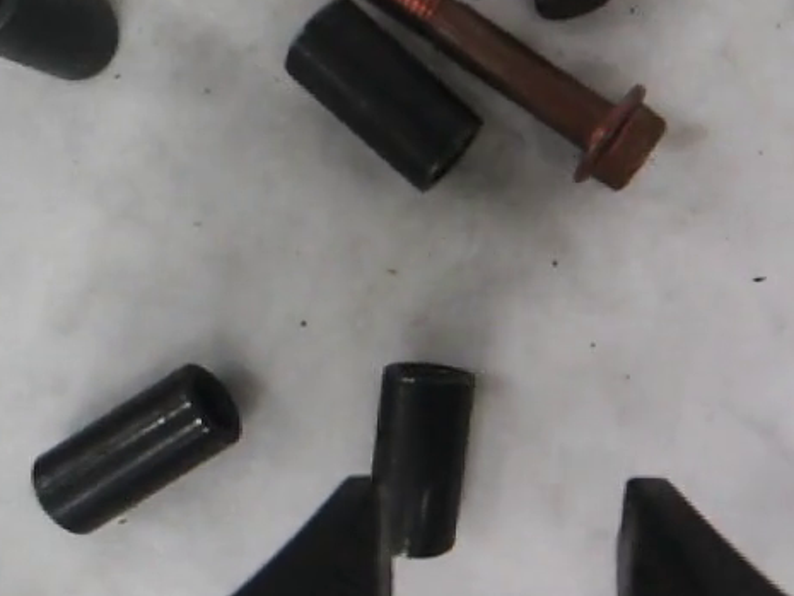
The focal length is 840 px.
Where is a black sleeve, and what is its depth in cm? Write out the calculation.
Pixel: (419, 458)
Edges: (409, 557), (430, 364)
Size in pixels = √((430 - 409)² + (557 - 364)²) = 194 px
True size ≈ 3.6 cm
Depth = focal length × true size / size in pixels = 840 × 3.6 / 194 = 15.6 cm
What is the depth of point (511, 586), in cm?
17.3
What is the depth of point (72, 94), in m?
0.164
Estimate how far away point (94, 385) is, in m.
0.169
